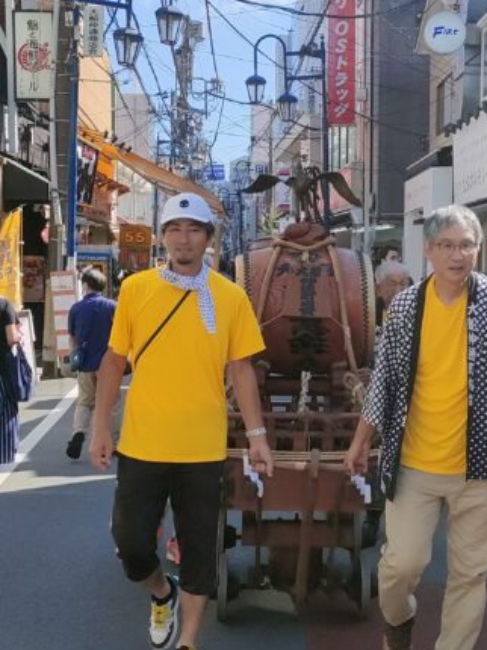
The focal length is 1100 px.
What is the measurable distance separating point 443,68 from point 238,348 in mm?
24523

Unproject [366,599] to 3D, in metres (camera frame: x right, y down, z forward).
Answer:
(0.65, 1.44, 5.74)

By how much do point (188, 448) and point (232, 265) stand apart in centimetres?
300

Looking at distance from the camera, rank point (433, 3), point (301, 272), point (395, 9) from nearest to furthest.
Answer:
point (301, 272)
point (433, 3)
point (395, 9)

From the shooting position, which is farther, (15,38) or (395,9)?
(395,9)

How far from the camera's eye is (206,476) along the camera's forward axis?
14.8 ft

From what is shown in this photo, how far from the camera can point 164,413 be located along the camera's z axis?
175 inches

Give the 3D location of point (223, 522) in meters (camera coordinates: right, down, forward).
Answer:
(-0.10, 0.99, 5.54)

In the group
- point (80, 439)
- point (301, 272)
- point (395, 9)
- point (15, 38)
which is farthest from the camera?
point (395, 9)

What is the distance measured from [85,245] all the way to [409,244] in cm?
899

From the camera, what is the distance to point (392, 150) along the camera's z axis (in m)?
35.0

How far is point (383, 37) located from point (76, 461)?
26.5 meters

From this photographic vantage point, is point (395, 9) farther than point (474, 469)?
Yes

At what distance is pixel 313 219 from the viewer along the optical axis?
6885 millimetres

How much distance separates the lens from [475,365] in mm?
4322

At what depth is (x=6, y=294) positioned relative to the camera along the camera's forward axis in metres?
16.8

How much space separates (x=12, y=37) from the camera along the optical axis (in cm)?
2014

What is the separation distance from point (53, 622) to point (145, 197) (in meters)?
52.2

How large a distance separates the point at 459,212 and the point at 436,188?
2113 cm

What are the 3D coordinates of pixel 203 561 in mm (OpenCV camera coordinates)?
(-160, 968, 4523)

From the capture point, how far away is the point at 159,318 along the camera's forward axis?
4492 millimetres

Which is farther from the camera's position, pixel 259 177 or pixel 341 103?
pixel 341 103

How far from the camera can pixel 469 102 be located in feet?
77.2
